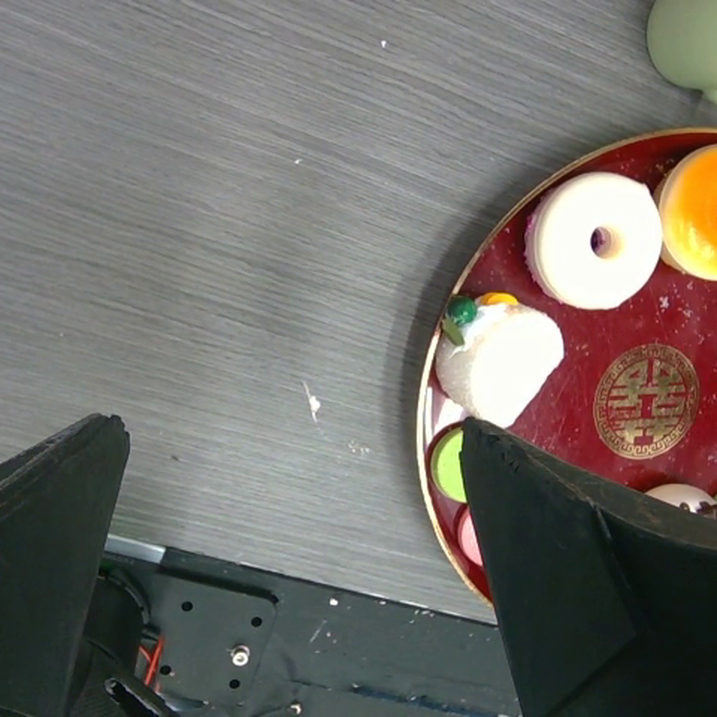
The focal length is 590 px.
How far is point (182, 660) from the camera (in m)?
0.328
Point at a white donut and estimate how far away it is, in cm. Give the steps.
Position in the image: (602, 205)
Edges: (526, 240), (662, 240)
Size in the image = 662 - 526 = 136 px
Physical size ~ 7.0 cm
Depth = focal length * physical size / size in the image = 590 * 7.0 / 136 = 30.4 cm
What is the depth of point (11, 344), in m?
0.290
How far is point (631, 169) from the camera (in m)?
0.307
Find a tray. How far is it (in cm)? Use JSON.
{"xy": [692, 339], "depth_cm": 34.2}
